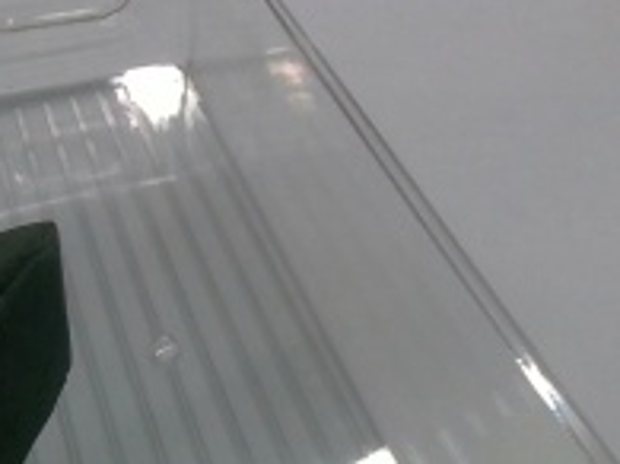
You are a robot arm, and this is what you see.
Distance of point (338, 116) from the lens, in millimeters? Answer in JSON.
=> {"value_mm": 164}
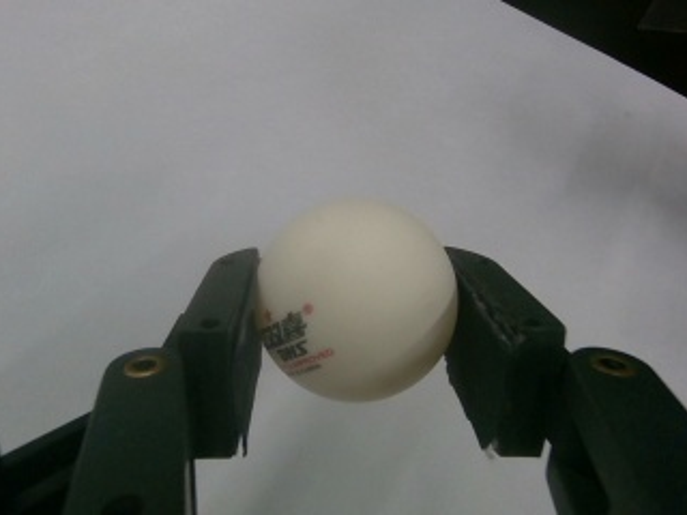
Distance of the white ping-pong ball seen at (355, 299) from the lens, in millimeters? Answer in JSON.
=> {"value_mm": 70}
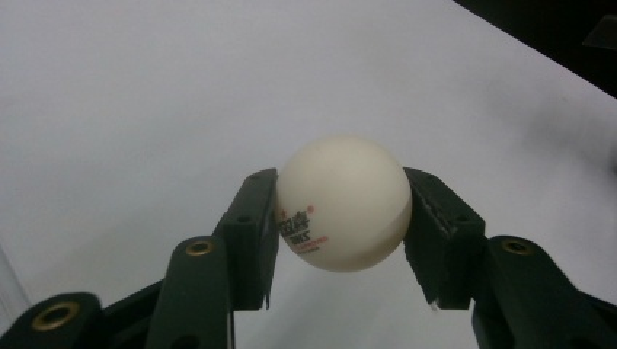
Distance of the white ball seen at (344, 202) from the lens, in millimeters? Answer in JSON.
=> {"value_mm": 70}
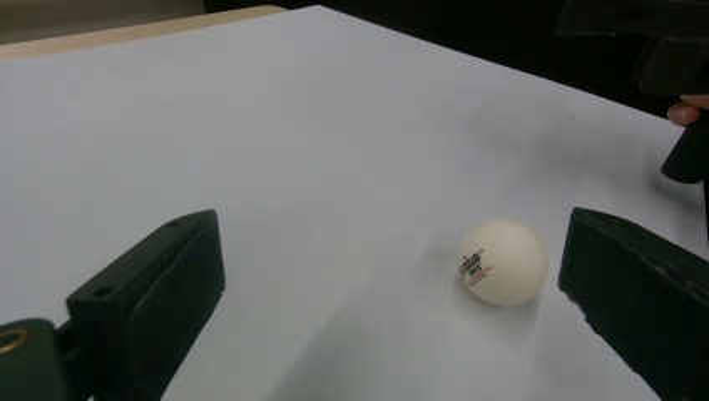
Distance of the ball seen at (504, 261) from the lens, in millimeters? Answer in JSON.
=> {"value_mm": 154}
